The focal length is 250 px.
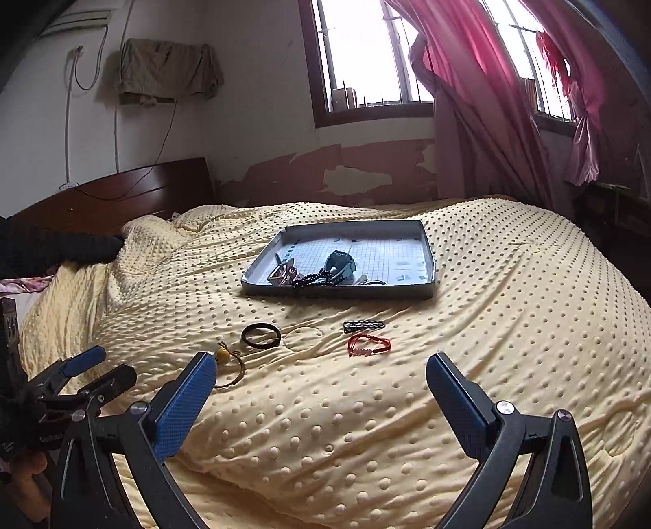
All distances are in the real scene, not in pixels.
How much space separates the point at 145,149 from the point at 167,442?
1686 millimetres

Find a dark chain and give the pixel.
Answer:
(363,324)

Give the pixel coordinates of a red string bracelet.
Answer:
(368, 345)

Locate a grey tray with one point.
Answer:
[427, 256]

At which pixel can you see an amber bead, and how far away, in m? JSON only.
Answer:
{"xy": [223, 355], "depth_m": 0.300}

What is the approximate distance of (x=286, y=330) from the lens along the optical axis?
1.160 ft

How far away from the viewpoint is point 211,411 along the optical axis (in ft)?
0.750

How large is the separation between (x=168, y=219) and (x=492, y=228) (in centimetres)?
143.2

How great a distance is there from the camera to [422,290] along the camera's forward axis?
36.4 cm

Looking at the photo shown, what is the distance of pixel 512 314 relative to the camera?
0.853ft

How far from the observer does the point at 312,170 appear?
132.0cm

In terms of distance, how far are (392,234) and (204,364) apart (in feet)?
1.757

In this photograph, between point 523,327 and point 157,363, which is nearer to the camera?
point 523,327

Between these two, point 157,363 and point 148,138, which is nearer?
point 157,363

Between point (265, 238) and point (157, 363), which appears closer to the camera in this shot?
point (157, 363)

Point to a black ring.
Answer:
(261, 335)

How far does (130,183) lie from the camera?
1015 millimetres

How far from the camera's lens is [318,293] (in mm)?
414

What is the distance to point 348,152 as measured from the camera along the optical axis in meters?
1.194

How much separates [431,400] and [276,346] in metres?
0.208

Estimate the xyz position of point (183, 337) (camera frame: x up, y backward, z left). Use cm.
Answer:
(-8.3, -33.4, 21.1)

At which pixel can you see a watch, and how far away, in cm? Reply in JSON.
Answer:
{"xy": [340, 265], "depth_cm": 46.1}

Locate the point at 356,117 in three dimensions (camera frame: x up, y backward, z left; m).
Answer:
(0.861, -1.088, -0.181)
